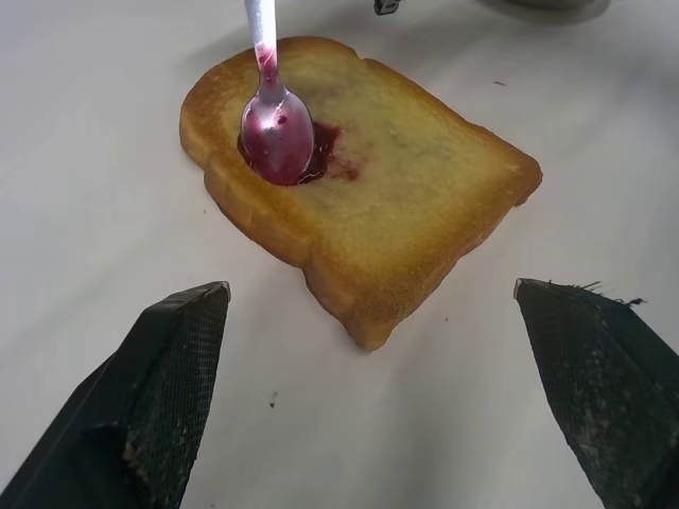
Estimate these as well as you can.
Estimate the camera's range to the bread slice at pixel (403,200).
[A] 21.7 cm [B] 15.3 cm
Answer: B
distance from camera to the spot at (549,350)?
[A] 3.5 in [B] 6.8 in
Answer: A
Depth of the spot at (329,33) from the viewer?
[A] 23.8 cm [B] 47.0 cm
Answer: A
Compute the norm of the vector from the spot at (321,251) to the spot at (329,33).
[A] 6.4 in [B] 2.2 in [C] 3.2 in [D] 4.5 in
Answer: A
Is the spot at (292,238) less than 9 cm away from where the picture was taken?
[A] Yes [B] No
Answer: B
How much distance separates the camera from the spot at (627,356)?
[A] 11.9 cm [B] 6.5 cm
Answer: B
